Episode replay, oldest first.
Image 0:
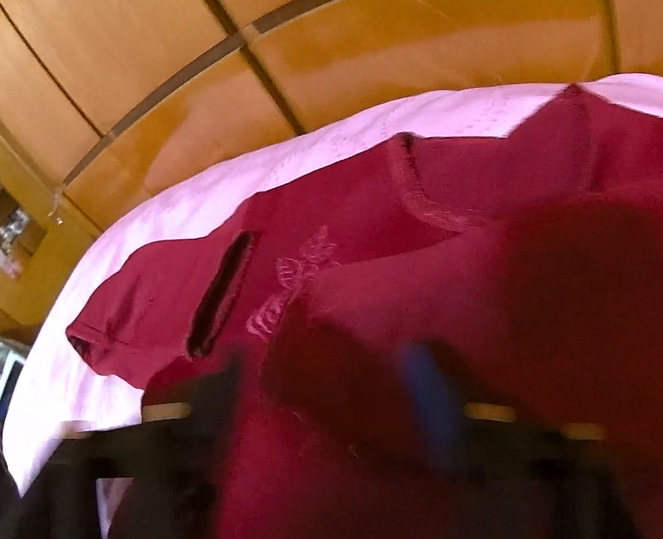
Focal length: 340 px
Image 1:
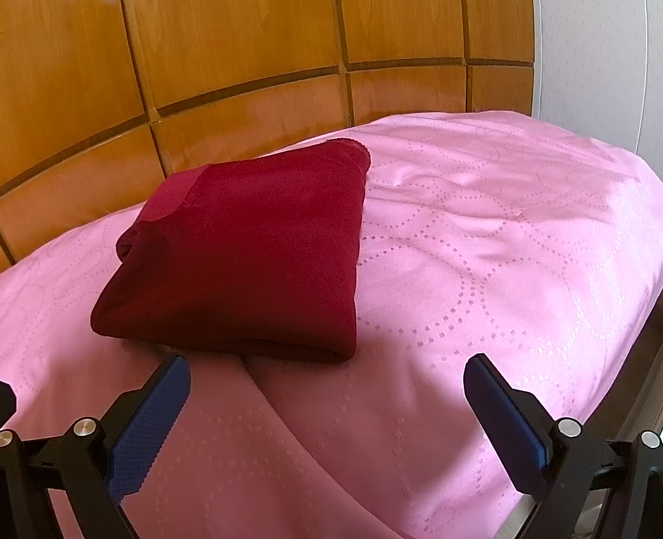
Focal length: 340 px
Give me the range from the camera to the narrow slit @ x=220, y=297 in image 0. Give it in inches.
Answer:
8.6in.
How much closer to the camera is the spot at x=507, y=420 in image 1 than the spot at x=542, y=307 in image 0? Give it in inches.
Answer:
1.7in.
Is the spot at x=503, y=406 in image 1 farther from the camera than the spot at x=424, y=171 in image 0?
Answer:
No.
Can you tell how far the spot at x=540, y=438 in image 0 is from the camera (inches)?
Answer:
2.5in.
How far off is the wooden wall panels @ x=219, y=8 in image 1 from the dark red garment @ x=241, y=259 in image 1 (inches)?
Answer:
19.8in.
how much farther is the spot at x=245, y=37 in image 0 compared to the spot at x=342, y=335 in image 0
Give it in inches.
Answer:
6.5in.
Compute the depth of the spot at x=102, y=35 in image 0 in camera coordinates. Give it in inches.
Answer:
12.9in.
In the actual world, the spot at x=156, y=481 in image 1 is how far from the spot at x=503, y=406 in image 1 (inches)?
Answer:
8.0in.
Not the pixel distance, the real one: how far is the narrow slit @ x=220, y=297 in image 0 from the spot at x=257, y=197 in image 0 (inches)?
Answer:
3.6in.
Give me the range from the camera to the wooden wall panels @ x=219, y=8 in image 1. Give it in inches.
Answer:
17.3in.
